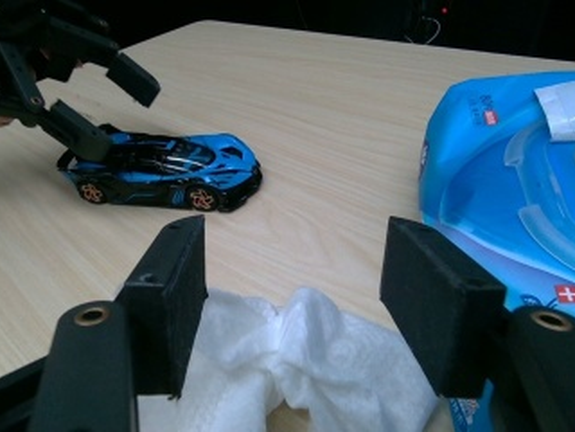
**How far is the crumpled wipe seen at (299,360) from me, looking through this camera? [m] Just the number.**
0.167

**What's the 3D distance the point at (389,96) to the crumpled wipe seen at (299,360)? [m] Just the number.**
0.300

**what is distance of the point at (247,267) to the camera
[m] Just the number.**
0.230

**At what distance from the camera does the point at (58,117) appear? [m] Just the number.**
0.228

**From where this photo was taken, how far away is the point at (72,332)? [m] Just the number.**
0.058

**What's the distance to the point at (471,243) from the camera position? [m] Just the number.**
0.162

